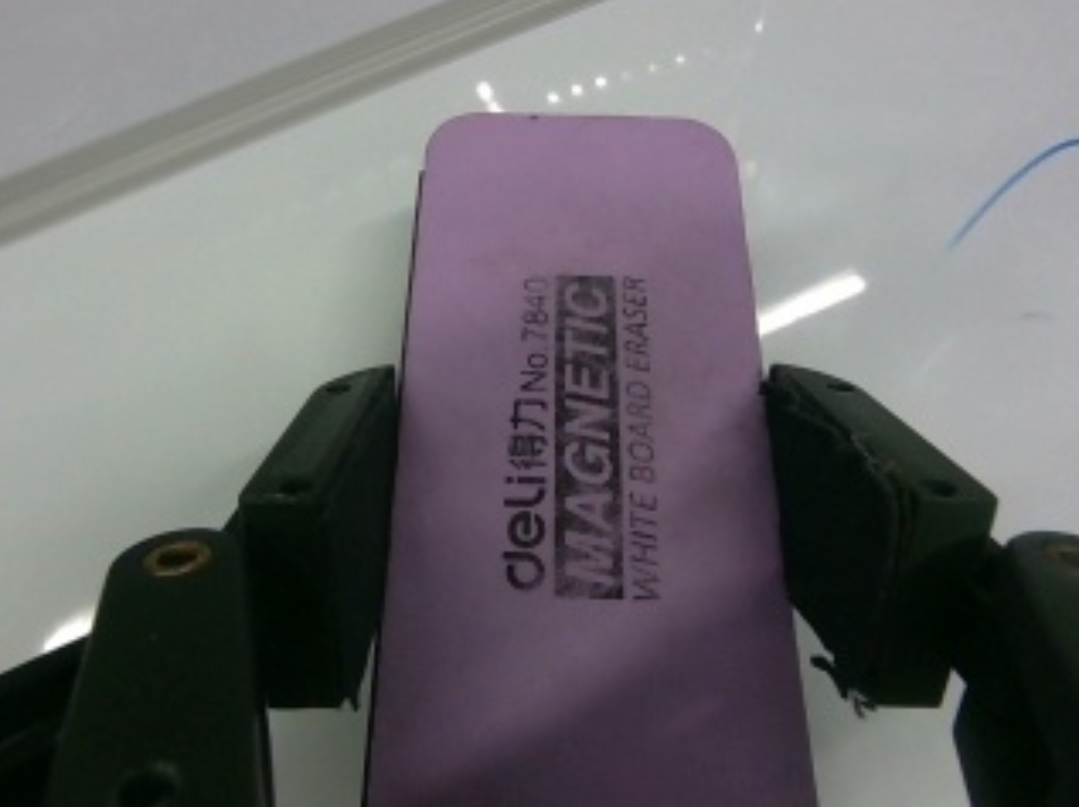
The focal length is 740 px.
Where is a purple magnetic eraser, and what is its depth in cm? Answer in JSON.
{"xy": [587, 682], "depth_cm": 7.9}
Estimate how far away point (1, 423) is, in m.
0.14
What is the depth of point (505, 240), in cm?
10.0
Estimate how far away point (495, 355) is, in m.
0.09
